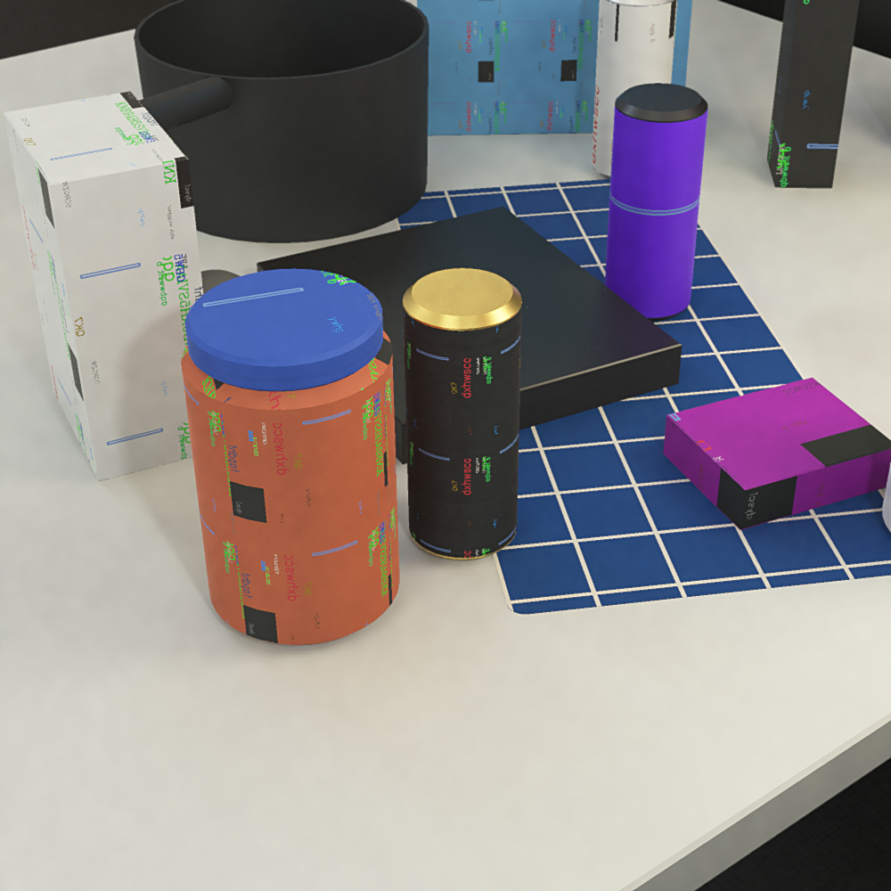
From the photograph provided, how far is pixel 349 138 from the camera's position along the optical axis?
0.985m

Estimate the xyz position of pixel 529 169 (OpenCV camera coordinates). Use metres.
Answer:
(0.062, -0.203, 1.113)

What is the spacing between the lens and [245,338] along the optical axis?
0.609m

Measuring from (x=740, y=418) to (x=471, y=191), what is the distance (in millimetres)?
368

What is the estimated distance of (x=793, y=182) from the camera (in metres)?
1.079

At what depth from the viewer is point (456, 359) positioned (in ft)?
2.167

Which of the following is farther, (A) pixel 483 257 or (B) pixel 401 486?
(A) pixel 483 257

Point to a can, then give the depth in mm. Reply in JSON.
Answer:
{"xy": [462, 412], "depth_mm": 675}

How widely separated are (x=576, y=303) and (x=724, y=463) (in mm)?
176

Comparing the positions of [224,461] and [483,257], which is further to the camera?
[483,257]

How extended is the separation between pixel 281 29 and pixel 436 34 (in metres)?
0.116

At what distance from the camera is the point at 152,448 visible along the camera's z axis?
0.790 metres

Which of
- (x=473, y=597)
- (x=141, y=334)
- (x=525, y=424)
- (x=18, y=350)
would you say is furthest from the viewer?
(x=18, y=350)

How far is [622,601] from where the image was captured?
0.701 metres

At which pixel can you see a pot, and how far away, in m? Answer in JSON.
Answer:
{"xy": [291, 126], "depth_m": 0.967}

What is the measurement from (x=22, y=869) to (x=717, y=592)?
33.0 centimetres

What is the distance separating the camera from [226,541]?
0.651m

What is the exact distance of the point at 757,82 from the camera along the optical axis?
4.125 feet

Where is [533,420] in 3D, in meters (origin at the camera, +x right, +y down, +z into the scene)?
(0.048, -0.014, 0.822)
